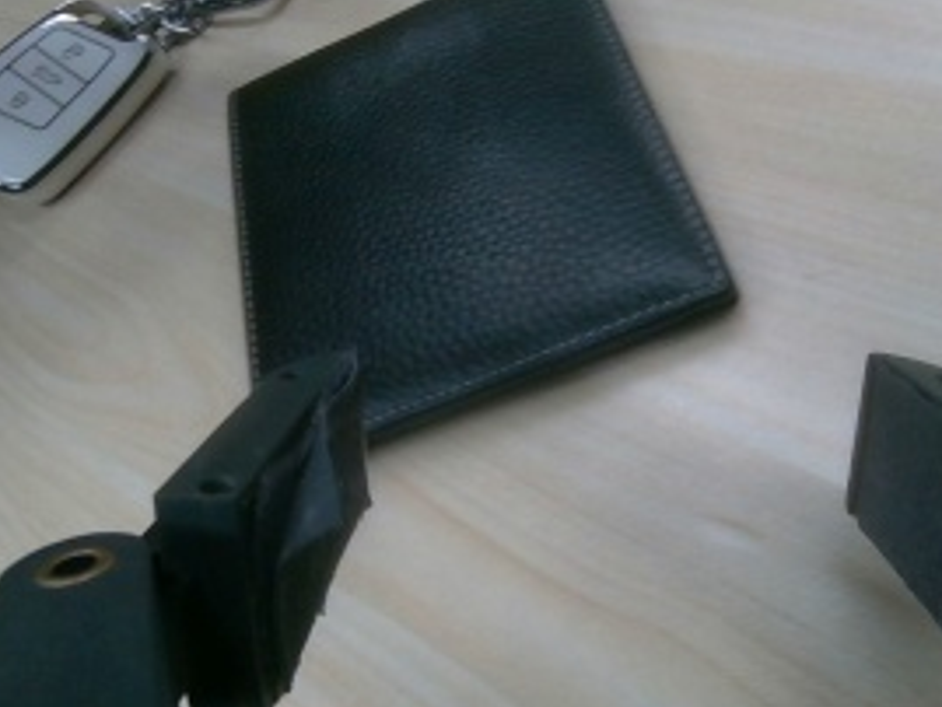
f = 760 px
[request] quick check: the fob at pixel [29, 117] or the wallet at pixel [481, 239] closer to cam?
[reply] the wallet
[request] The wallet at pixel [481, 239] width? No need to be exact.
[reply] 104 mm
